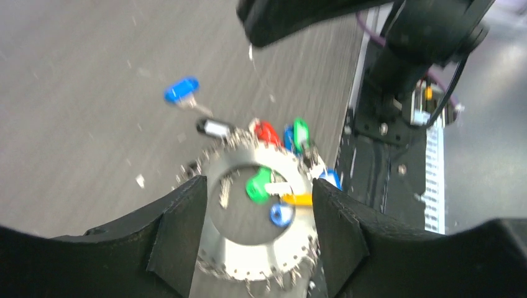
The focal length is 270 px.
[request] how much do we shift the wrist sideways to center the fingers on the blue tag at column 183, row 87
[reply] Approximately 0.097 metres to the left.
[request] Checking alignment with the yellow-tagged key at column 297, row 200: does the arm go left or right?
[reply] It's right for the yellow-tagged key at column 297, row 200.
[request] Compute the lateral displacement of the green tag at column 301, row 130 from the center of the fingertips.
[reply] Should be 0.047 metres to the right.
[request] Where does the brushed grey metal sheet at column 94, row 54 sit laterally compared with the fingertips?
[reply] 0.222 metres to the left, more or less.
